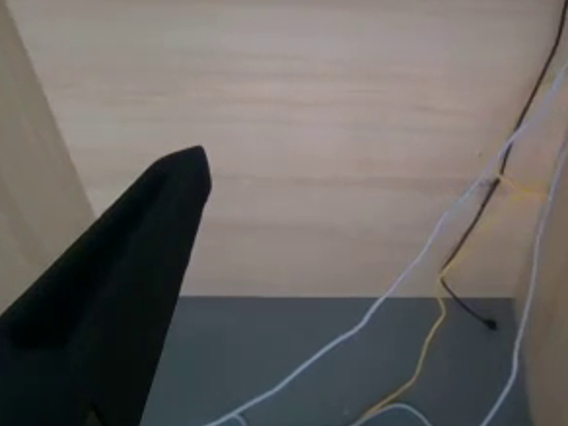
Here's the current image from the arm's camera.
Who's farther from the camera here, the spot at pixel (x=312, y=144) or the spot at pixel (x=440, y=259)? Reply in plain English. The spot at pixel (x=440, y=259) lies farther out.
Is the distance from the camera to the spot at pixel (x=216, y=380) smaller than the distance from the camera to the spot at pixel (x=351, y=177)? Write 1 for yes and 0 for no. 0
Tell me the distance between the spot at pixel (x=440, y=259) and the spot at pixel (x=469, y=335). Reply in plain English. ~5.7 inches
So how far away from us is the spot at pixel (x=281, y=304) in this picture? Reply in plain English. It's 45.6 inches away.
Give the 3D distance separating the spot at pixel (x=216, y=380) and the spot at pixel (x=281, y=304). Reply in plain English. It comes to 6.4 inches.
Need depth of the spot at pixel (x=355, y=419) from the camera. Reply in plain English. The spot at pixel (x=355, y=419) sits about 40.6 inches away.
